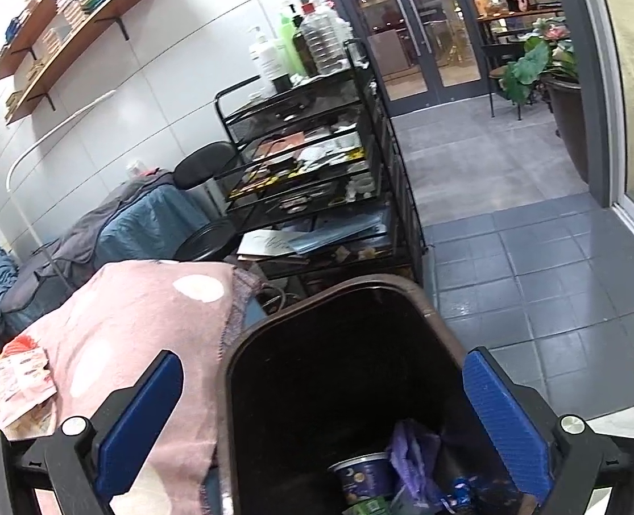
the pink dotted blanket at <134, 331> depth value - 331 mm
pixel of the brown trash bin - <226, 399>
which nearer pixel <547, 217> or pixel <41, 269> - pixel <41, 269>
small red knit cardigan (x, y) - not visible
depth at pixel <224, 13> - 1026 mm
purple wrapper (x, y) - <413, 462>
